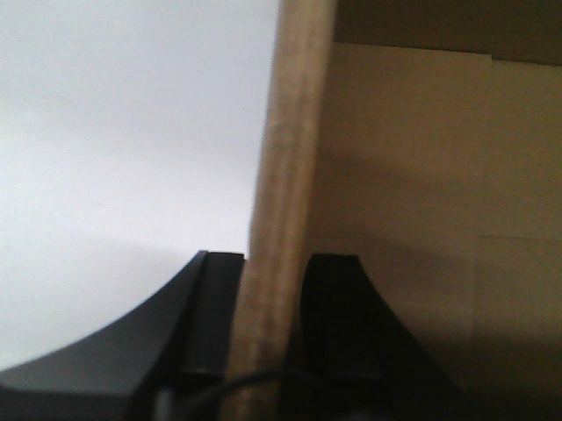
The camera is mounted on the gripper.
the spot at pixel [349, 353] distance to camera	0.08m
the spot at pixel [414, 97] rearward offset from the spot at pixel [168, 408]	0.23m
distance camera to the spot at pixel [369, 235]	0.28m
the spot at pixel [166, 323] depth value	0.08m
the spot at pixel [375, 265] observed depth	0.28m
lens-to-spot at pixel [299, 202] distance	0.07m
